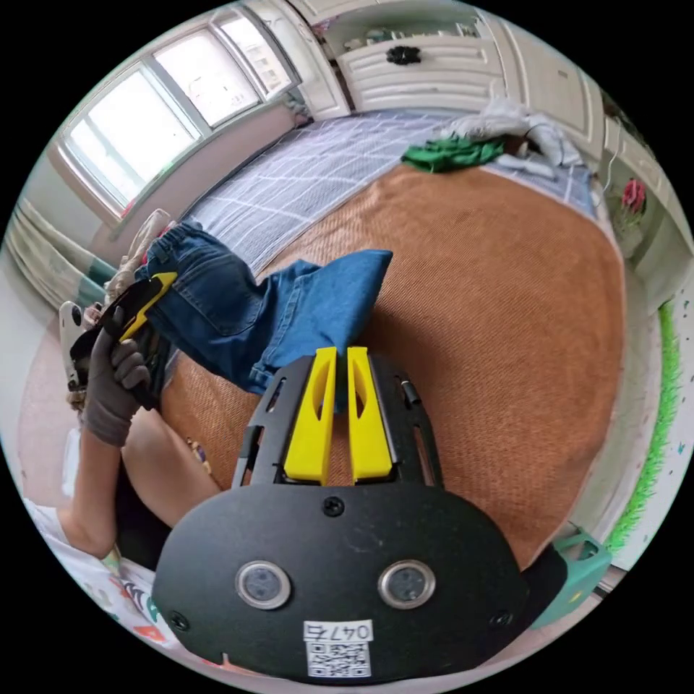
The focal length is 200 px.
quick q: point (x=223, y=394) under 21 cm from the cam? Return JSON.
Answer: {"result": false}
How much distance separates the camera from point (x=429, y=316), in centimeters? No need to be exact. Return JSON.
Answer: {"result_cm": 30}
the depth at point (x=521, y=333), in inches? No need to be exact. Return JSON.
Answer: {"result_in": 10}
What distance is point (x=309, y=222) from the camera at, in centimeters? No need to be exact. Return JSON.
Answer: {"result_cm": 51}
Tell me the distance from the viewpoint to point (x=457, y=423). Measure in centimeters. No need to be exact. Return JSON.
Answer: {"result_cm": 23}
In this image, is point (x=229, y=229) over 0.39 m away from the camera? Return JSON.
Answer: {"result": true}
